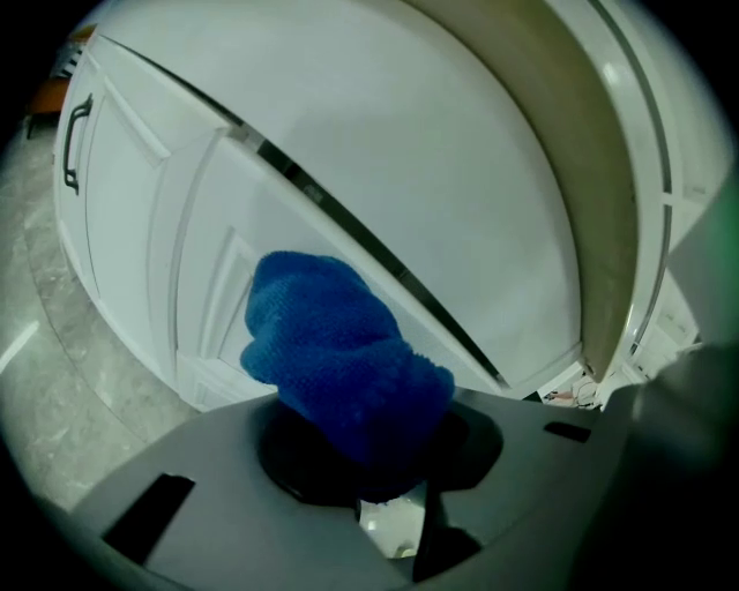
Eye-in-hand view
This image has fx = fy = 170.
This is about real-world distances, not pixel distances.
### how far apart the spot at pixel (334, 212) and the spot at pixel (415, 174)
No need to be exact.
approx 4 cm

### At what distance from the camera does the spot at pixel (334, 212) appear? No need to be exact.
That's 7 cm.

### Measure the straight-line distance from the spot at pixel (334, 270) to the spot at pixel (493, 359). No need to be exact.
My estimate is 14 cm.

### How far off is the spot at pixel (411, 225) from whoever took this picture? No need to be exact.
Depth: 7 cm.

